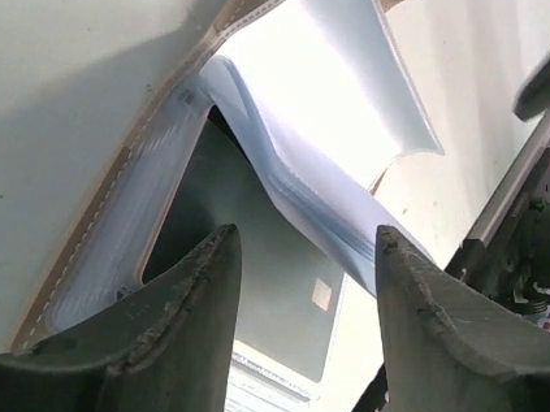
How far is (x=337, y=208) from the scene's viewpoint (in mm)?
143

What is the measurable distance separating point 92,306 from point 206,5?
0.306 feet

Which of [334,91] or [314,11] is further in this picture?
[334,91]

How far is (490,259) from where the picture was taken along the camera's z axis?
34.6 centimetres

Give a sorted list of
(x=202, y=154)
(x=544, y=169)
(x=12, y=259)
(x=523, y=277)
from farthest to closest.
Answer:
(x=544, y=169) → (x=523, y=277) → (x=202, y=154) → (x=12, y=259)

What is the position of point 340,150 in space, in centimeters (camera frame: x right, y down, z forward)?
(2.3, -2.0, 19.2)

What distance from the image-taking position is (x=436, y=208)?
0.982 ft

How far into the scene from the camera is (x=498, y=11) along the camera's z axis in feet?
1.172

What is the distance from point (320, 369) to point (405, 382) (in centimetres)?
9.6

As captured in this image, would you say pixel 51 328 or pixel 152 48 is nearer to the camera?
pixel 51 328

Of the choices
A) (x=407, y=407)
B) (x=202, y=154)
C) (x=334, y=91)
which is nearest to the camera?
(x=407, y=407)

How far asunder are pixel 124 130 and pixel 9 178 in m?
0.032

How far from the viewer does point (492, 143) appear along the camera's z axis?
14.29 inches

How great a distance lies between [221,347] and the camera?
4.62 inches

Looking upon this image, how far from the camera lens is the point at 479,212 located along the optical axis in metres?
0.350

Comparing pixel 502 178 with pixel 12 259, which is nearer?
pixel 12 259

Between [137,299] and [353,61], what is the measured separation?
10.8 centimetres

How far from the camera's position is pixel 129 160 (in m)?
0.149

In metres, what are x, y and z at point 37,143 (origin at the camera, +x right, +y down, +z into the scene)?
(-0.055, -0.015, 0.132)

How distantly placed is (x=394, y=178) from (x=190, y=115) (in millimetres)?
138

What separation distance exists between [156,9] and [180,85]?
0.071 feet

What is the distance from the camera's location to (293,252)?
18.1cm

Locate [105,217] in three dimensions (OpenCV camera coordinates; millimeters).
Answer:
(-41, 3, 140)
